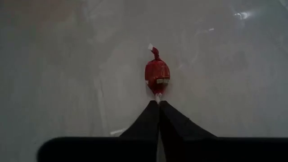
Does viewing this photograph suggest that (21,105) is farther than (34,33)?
No

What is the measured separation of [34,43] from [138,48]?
91mm

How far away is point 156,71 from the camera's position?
0.105 metres

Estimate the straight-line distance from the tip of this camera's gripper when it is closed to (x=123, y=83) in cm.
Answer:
3.2

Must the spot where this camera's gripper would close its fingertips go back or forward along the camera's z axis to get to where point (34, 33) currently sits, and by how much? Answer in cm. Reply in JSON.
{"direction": "forward", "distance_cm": 2.1}

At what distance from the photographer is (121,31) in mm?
127

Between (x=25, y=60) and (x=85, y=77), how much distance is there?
0.181 ft

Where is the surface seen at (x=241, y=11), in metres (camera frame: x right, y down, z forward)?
(0.087, -0.064, 0.130)

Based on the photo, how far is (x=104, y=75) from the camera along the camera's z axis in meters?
0.112

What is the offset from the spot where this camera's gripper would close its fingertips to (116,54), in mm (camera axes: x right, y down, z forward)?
(-33, -41, 10)

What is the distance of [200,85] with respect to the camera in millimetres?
106

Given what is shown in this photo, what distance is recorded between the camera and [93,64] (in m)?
0.116

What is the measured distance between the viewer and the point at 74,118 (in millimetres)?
101

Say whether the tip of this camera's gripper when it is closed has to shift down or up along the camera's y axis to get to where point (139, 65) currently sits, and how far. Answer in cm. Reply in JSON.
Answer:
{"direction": "up", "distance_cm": 3.1}

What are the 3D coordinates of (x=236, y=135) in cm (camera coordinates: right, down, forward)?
(5.9, 3.4, 9.4)

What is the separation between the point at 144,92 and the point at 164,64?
0.082ft

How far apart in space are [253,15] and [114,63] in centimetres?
12.9

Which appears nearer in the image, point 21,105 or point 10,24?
point 21,105

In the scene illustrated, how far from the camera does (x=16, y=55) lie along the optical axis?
0.122 metres

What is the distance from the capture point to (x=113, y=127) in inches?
3.85

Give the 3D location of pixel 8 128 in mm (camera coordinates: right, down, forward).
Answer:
(-94, 32, 100)

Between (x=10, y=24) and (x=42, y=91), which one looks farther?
(x=10, y=24)

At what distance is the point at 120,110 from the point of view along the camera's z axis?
10.2 centimetres

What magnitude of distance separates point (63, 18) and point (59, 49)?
1.33 inches

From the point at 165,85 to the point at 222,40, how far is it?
64 mm
